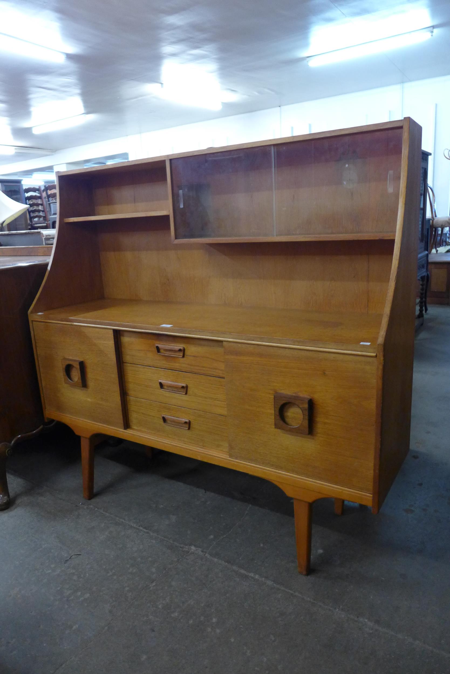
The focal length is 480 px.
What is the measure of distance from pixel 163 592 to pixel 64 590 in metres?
0.34

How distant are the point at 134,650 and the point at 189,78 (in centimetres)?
705

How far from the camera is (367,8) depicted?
4.71 metres

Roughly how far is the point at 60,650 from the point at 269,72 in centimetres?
707

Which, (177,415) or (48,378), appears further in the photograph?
(48,378)

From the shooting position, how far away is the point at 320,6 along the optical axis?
4605 mm

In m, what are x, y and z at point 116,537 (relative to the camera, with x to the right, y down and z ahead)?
(-0.42, 0.78, 1.86)

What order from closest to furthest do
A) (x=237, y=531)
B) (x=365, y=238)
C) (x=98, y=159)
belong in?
1. (x=365, y=238)
2. (x=237, y=531)
3. (x=98, y=159)

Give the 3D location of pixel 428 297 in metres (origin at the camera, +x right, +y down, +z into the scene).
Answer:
(2.71, -0.53, 6.37)

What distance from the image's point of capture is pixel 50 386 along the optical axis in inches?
86.7

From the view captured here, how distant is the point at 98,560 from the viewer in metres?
1.74

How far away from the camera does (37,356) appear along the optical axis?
7.23ft

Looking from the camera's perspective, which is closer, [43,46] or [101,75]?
[43,46]

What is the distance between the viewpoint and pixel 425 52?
237 inches

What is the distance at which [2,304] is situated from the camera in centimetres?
211

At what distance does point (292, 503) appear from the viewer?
6.61ft

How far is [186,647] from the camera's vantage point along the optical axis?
1.37 metres

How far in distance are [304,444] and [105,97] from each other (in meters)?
7.72

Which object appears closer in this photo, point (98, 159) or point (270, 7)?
point (270, 7)

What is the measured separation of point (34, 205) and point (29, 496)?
31.7 ft

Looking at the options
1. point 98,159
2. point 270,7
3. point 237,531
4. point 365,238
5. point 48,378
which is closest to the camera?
point 365,238

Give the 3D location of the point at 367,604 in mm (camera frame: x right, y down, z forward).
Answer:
(439, 822, 1472)

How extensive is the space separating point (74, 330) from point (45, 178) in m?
15.7
